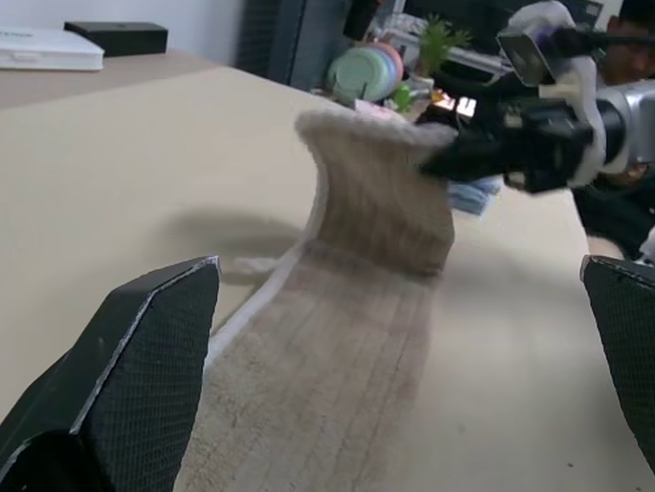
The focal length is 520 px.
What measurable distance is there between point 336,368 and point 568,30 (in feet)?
0.80

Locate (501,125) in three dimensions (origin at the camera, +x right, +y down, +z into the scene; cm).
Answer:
(10.6, -7.4, 31.0)

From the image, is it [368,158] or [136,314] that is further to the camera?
[368,158]

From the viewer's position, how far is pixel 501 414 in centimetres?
28.2

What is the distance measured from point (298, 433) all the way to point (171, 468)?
0.550 ft

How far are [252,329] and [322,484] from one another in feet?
0.33

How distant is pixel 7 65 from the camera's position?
590mm

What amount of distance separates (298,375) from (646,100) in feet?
0.94

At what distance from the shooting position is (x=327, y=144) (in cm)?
35.2

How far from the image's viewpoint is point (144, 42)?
0.79 meters

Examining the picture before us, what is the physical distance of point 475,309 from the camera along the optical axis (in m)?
0.38

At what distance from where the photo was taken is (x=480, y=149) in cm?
31.3

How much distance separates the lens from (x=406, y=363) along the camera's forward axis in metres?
0.30

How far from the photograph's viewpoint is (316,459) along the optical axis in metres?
0.23

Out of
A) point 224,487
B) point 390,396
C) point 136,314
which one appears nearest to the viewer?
point 136,314

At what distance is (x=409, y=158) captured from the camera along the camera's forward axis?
0.34 meters

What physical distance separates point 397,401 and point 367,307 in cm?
8.1

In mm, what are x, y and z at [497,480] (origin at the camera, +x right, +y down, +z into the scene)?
(80, 110, 242)

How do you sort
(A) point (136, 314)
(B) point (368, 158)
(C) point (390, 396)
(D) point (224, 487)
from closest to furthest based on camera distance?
(A) point (136, 314), (D) point (224, 487), (C) point (390, 396), (B) point (368, 158)

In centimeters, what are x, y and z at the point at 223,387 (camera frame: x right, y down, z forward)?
(-4.9, 6.7, 25.0)

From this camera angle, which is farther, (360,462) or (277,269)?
(277,269)

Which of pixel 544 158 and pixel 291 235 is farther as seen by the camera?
pixel 291 235

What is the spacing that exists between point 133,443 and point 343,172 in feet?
1.01
